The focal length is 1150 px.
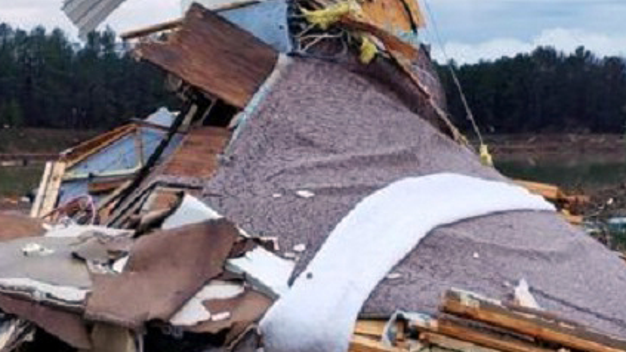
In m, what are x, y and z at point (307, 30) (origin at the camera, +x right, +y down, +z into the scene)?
(-0.03, -0.83, 6.53)

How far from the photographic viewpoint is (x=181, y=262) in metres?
4.37

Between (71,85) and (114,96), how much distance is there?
2852 millimetres

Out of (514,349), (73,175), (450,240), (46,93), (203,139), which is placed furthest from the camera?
(46,93)

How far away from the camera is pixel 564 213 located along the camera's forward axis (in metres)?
7.19

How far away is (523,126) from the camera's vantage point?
57.9 m

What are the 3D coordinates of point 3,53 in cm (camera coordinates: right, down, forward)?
(-1657, -655, 6229)

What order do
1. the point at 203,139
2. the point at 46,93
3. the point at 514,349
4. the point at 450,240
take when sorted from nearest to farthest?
the point at 514,349 → the point at 450,240 → the point at 203,139 → the point at 46,93

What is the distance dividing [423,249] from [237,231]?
84 cm

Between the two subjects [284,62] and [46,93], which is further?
[46,93]

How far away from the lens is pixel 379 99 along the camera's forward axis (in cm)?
653

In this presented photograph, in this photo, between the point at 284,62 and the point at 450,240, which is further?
the point at 284,62

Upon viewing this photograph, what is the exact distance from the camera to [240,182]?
215 inches

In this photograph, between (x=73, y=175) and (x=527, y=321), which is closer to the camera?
(x=527, y=321)

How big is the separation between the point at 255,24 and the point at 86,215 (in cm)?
144

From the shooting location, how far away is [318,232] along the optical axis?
5.00 m

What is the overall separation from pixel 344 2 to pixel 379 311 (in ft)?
9.24

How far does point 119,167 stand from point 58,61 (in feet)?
186

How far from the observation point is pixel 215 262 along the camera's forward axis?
4.40m

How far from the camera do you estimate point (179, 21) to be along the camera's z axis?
262 inches

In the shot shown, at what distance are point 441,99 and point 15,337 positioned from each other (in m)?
3.38

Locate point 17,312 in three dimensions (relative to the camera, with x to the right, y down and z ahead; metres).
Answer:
(-1.09, 0.50, 4.27)

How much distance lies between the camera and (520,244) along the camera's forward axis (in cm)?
538
